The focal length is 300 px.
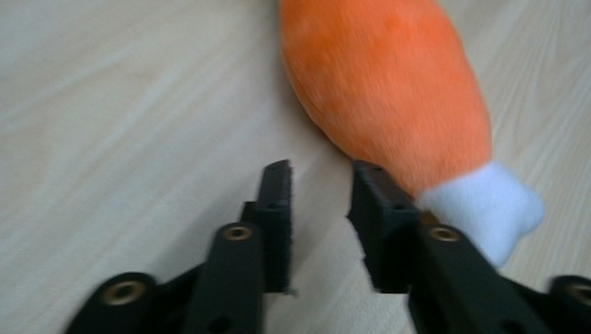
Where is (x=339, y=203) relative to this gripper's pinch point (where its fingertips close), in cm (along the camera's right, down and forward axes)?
(1.1, 0.9, 2.6)

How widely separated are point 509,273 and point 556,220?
4.2cm

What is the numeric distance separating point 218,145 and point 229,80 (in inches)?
1.48

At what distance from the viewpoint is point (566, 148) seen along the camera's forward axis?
0.169 m

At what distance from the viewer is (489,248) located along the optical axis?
0.288 feet

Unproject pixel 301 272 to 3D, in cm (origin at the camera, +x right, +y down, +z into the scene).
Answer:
(0.3, 4.4, 12.7)

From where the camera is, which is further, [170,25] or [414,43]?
[170,25]

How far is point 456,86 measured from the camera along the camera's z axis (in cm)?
11.5

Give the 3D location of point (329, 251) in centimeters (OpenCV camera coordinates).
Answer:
(1.5, 3.7, 13.2)

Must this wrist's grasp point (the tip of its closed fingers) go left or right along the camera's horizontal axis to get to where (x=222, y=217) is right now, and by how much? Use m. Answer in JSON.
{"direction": "left", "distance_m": 0.041}

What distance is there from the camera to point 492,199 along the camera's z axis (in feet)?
0.338

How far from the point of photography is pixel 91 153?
13.3cm

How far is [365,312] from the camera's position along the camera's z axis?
12.5cm

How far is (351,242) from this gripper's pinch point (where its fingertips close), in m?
0.037

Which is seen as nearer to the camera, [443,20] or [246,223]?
[246,223]

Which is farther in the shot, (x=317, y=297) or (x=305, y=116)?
(x=305, y=116)

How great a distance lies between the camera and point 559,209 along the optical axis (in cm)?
15.4

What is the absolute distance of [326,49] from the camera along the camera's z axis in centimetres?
12.1

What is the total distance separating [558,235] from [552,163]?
0.040 metres

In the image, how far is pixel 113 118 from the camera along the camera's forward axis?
14.0 cm

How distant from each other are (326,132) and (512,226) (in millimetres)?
76

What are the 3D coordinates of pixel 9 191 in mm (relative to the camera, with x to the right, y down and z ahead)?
(-118, 10, 124)

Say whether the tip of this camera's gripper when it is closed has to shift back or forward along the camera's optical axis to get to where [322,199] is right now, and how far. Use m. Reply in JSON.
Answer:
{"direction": "forward", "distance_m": 0.026}

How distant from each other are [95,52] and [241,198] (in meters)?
0.107

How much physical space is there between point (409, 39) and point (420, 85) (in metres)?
0.018

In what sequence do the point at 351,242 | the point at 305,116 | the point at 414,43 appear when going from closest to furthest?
1. the point at 414,43
2. the point at 351,242
3. the point at 305,116

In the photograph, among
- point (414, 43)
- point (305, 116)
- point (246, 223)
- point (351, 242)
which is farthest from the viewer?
point (305, 116)
